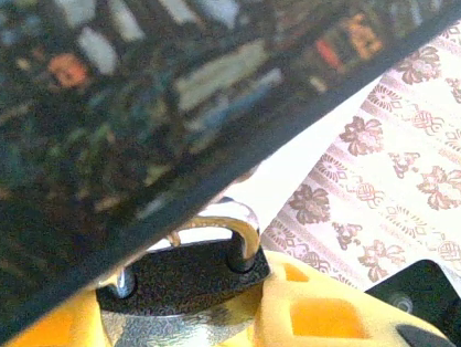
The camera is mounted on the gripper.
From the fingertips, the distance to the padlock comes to 1.3 cm.
